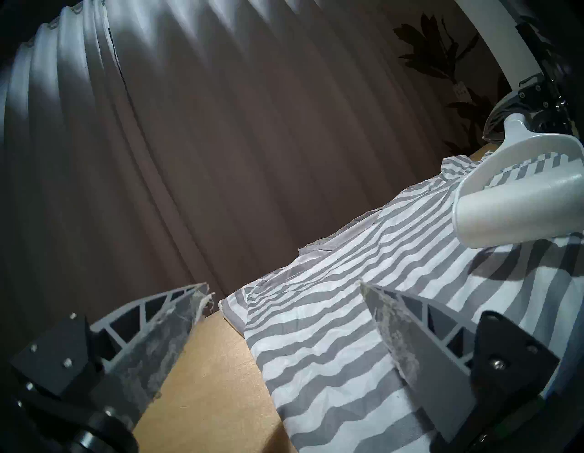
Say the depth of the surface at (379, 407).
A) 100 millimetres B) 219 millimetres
A
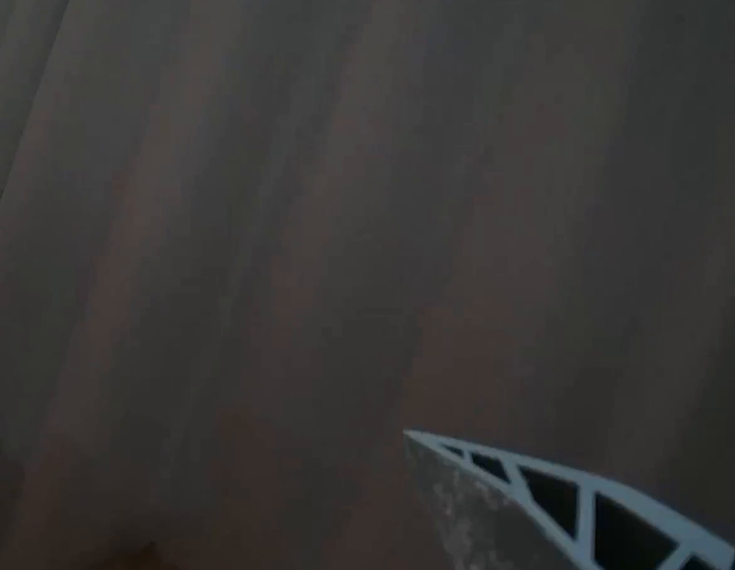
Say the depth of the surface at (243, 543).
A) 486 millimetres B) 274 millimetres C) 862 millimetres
C
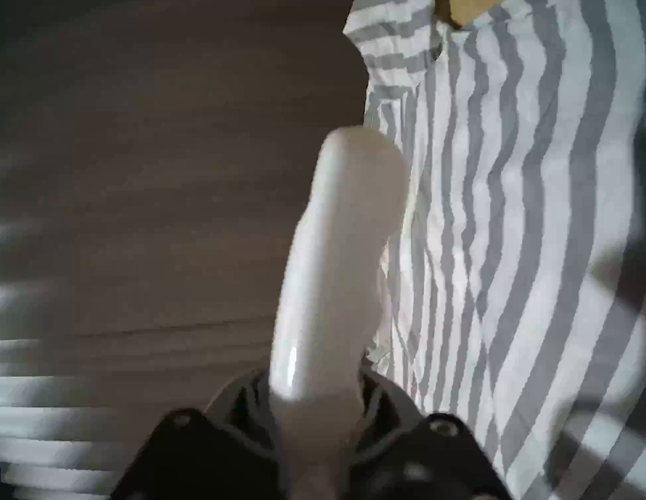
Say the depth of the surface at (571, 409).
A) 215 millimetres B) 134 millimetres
B
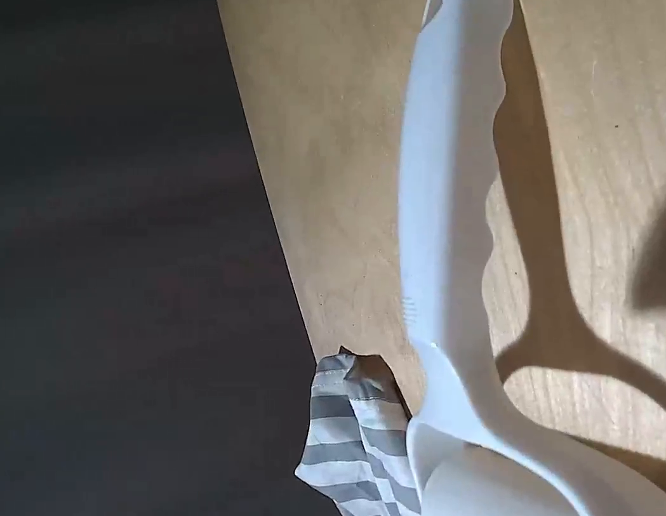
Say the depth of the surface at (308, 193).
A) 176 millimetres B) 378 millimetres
B
